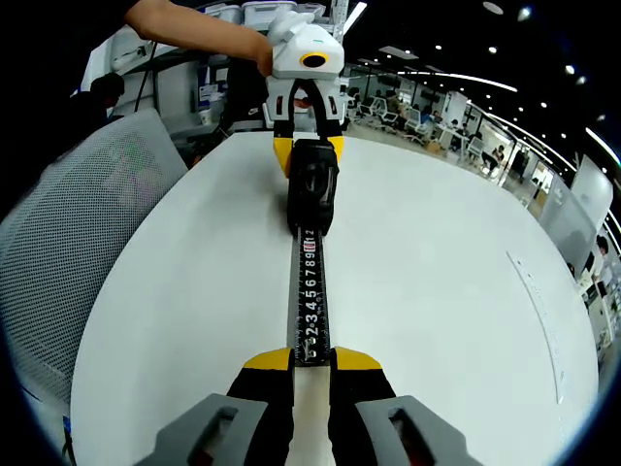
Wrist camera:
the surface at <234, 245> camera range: 19.2 centimeters
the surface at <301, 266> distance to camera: 16.6 centimeters
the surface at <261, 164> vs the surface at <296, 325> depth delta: 20.5 centimeters
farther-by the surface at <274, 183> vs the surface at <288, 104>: 9.0 centimeters
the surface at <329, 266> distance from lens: 18.6 centimeters
